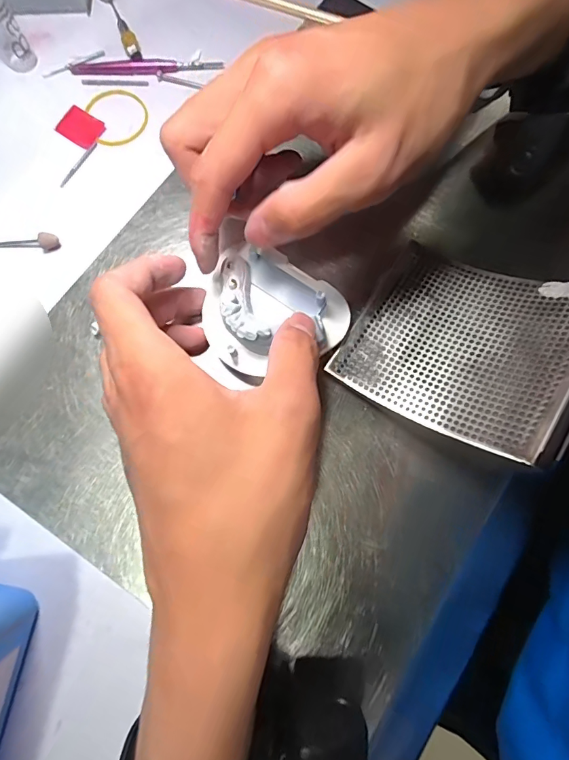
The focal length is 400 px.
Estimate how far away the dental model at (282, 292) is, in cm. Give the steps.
Endpoints: (202, 310), (350, 311)
Physical size ≈ 7.8 cm
Apparent size = √((350 - 202)² + (311 - 310)²) = 148 px
Distance from the camera = focal length × physical size / apparent size = 400 × 7.8 / 148 = 21.1 cm
